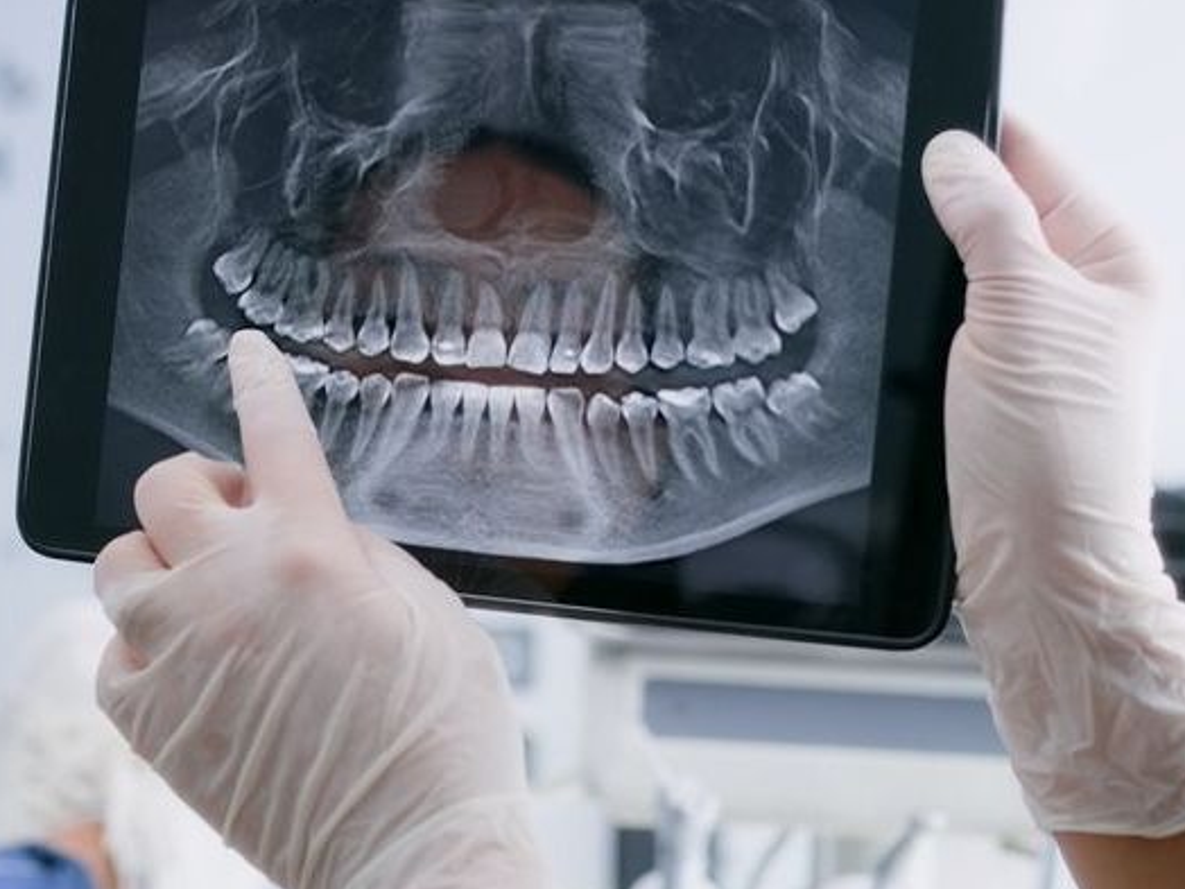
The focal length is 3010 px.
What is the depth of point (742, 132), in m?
0.73
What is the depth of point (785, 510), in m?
0.71
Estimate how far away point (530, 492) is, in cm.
72.8
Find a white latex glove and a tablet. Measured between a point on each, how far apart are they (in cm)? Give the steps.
White latex glove: at (333, 720), depth ≈ 69.5 cm
Tablet: at (528, 256), depth ≈ 74.2 cm
Gap across the image ≈ 11.9 cm
Depth gap = 74.2 - 69.5 = 4.7 cm
Distance = √(gap across the image² + depth gap²) = √(11.9² + 4.7²) = 12.8 cm
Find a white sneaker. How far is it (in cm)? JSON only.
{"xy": [145, 851], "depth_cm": 136.2}
